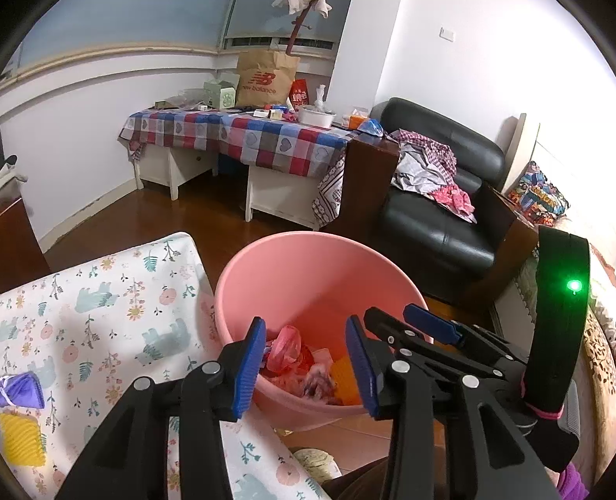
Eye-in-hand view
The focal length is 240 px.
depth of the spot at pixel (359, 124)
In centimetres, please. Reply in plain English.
Estimated at 108.1 centimetres.
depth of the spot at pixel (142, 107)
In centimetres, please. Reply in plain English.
Estimated at 104.7 centimetres.
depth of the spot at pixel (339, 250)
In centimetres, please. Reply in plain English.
Estimated at 31.7 centimetres.
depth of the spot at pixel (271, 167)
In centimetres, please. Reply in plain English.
Estimated at 95.4 centimetres.
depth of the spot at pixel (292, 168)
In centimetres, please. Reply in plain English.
Estimated at 93.7 centimetres.
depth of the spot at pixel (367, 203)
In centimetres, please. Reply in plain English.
Estimated at 87.1 centimetres.
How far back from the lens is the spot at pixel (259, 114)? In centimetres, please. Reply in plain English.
Estimated at 95.3 centimetres.
